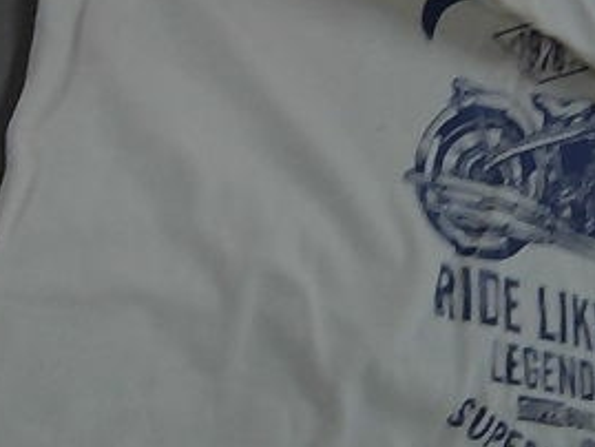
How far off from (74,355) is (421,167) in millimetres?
122

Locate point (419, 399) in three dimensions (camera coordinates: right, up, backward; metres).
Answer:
(0.034, -0.050, -0.314)

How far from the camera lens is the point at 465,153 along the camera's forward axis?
1.080 feet

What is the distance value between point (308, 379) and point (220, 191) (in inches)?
2.29

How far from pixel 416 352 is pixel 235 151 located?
8.2cm

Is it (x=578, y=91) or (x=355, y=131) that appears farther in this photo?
(x=578, y=91)

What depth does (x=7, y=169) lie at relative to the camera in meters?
0.251

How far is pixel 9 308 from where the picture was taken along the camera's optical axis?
0.820 ft

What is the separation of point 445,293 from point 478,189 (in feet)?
0.115

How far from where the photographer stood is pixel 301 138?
29.6 centimetres

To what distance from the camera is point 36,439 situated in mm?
254

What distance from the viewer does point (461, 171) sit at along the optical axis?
1.076 feet

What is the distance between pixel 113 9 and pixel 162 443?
114 millimetres

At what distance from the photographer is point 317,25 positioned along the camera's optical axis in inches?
11.91

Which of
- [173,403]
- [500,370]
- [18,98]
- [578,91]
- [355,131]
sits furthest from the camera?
[578,91]

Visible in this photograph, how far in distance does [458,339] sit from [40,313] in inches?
5.14

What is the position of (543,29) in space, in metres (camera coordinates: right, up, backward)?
(0.078, 0.062, -0.340)

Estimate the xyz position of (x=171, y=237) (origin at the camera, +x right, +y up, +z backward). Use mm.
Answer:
(-33, -4, -273)

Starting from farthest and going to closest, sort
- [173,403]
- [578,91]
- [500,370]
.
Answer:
[578,91]
[500,370]
[173,403]

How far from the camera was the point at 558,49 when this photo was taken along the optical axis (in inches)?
13.85

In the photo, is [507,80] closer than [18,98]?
No

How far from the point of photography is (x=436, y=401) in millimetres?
317
